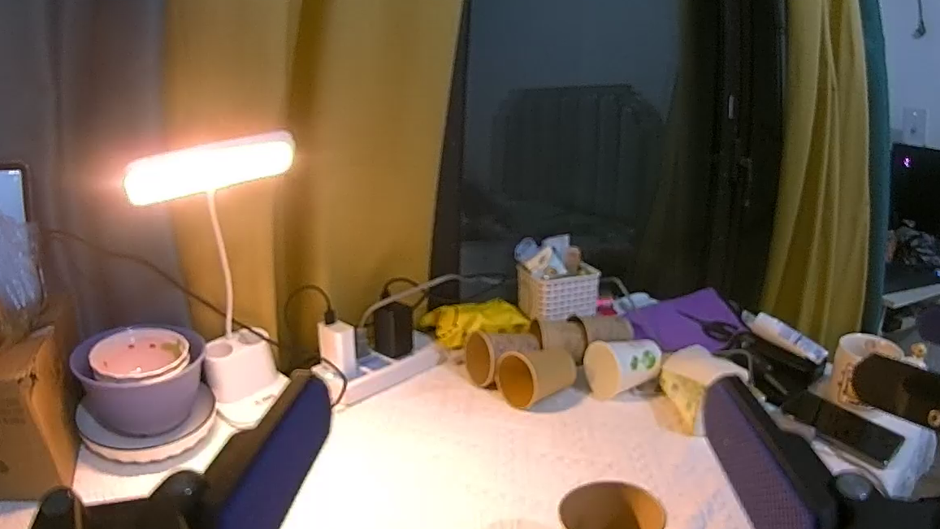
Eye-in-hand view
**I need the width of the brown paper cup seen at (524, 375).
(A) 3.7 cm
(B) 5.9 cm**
B

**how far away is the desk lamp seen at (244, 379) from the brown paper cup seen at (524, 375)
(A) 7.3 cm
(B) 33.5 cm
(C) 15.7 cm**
B

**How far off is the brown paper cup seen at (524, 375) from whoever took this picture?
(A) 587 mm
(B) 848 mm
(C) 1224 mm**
A

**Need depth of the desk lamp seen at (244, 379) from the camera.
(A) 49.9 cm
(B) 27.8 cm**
A

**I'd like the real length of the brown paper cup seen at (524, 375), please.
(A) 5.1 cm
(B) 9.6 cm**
B

